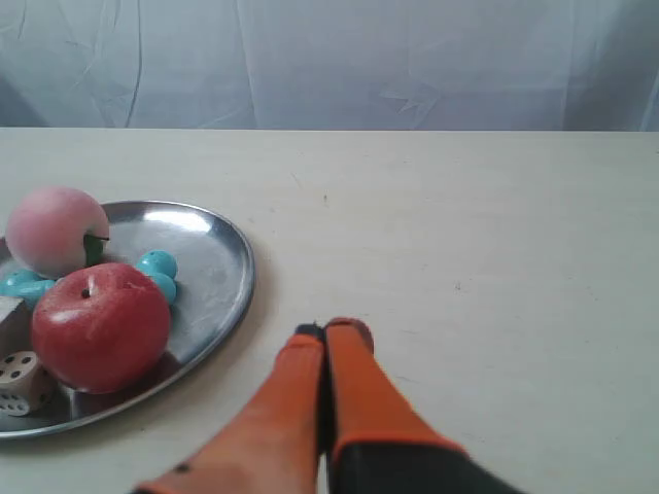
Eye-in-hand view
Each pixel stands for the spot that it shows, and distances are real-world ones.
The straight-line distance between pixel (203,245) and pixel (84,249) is 9.9 cm.
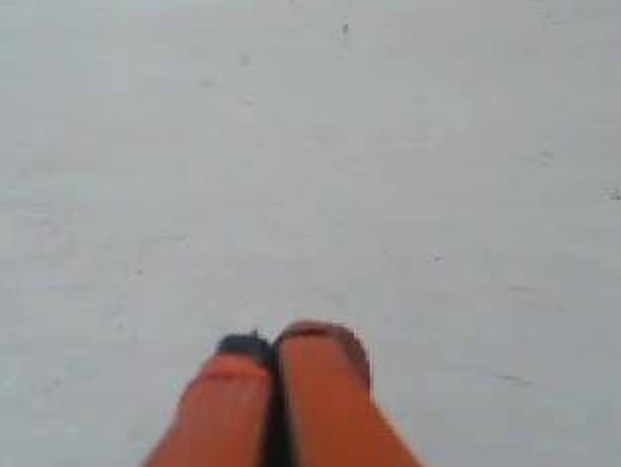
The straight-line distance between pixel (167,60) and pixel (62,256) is 15.2 cm.
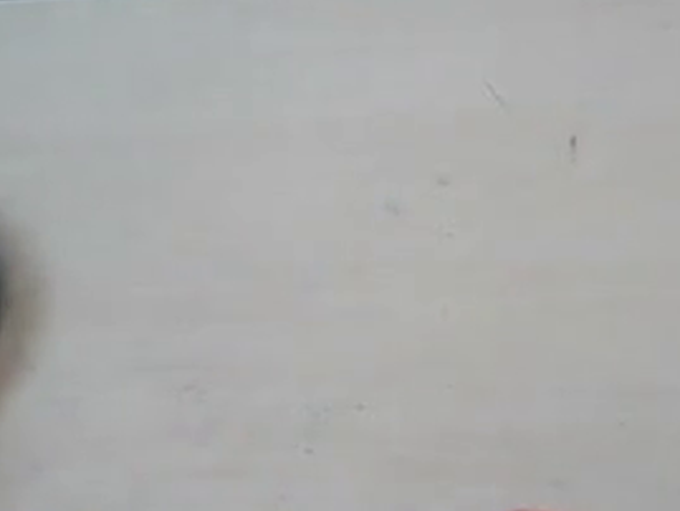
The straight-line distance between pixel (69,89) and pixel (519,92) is 23.8 cm.
